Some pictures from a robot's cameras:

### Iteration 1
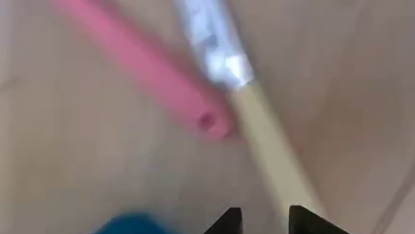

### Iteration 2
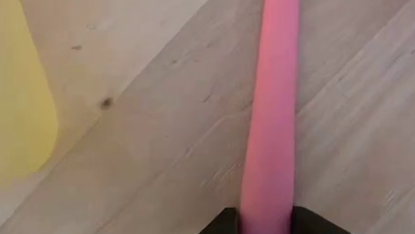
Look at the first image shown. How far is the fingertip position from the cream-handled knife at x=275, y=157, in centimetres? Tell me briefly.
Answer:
4.2 cm, roughly.
